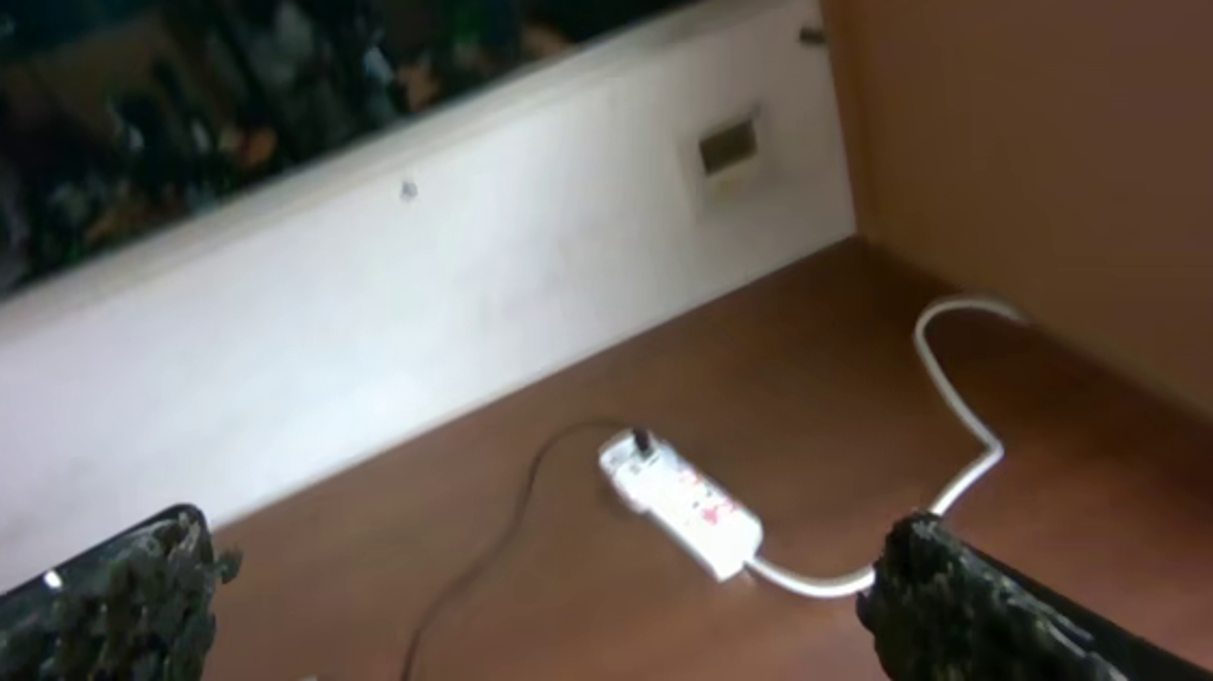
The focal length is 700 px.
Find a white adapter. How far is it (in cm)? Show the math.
Location: (660, 485)
Edge pixels: (660, 524), (701, 474)
Span in the image = √((701 - 660)² + (524 - 474)²) = 65 px
Actual span ≈ 6.7 cm
Distance = focal length · actual span / span in the image = 700 · 6.7 / 65 = 72.2 cm
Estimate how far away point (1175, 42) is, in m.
0.53
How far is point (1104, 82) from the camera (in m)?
0.60
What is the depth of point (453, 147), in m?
0.84
